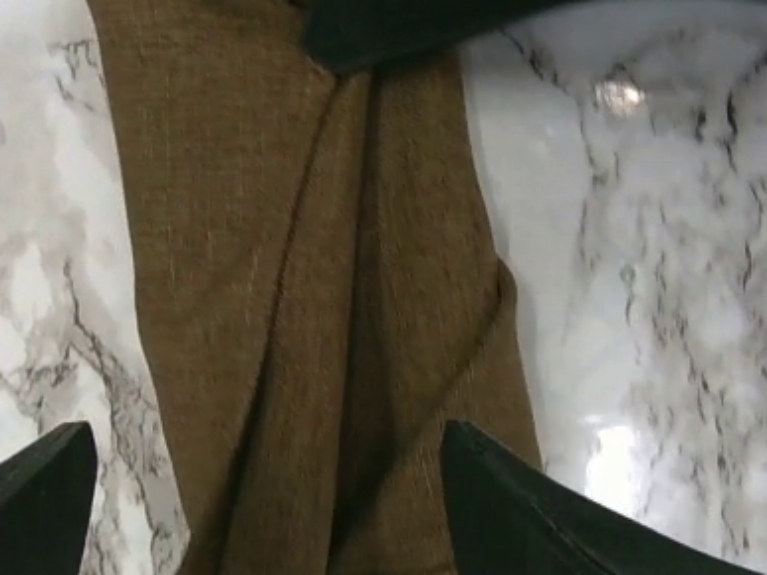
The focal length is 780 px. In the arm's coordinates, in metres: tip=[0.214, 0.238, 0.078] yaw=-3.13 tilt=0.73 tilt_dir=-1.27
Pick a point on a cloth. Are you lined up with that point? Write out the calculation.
Cloth: at (328, 296)
Where the gripper would land, going straight down: (308, 396)
Offset right in the image ≈ 0.003 m
Offset up in the image ≈ 0.023 m
Image right, in the arm's axes = (cos(yaw), sin(yaw)) = (cos(-3.13), sin(-3.13)) = (-1.000, -0.012)
Image up, in the arm's axes = (-sin(yaw), cos(yaw)) = (0.012, -1.000)
Move = offset right * image right + offset up * image up = 0.003 * (-1.000, -0.012) + 0.023 * (0.012, -1.000) = (-0.003, -0.023) m
New position = tip + move = (0.214, 0.238) + (-0.003, -0.023) = (0.211, 0.215) m
Length of the move = sqrt((-0.003)^2 + (-0.023)^2) = 0.023 m
Lined up (within 0.02 m)? 0.023 >= 0.02, so no
